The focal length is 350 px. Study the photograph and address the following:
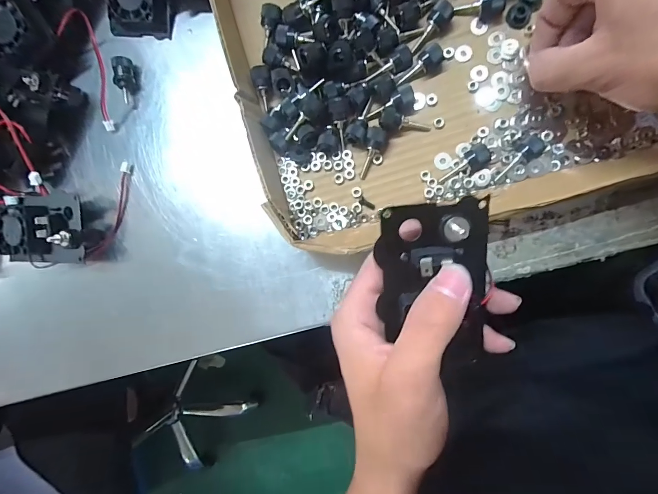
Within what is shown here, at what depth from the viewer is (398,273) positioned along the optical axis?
0.599 ft

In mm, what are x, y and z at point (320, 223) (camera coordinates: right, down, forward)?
(-7, -17, 262)

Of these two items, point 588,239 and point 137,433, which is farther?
point 137,433

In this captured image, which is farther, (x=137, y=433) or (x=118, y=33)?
(x=137, y=433)

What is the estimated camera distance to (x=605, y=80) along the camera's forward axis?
0.18 m

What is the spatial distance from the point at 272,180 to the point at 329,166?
0.140ft

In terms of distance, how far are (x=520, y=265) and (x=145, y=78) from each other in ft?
1.04

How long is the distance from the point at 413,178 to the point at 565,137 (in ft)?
0.34

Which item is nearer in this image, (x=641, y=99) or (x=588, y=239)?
(x=641, y=99)

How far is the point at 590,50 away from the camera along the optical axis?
18.7cm

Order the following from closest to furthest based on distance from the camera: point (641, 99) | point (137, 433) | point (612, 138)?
point (641, 99) → point (612, 138) → point (137, 433)

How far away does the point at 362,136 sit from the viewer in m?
0.25

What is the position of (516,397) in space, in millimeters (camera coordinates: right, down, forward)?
(149, 119, 280)

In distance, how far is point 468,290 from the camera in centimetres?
16.3

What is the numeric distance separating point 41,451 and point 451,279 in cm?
60.5

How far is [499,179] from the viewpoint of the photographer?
0.24 m

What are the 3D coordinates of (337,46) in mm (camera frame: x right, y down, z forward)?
(6, -131, 233)

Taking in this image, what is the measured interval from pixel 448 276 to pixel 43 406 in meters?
0.58

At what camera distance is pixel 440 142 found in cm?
25.0

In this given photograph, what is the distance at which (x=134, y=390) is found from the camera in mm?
908

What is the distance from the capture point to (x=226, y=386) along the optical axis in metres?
1.15

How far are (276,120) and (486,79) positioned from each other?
149mm

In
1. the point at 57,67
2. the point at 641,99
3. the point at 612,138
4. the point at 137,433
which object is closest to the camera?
the point at 641,99
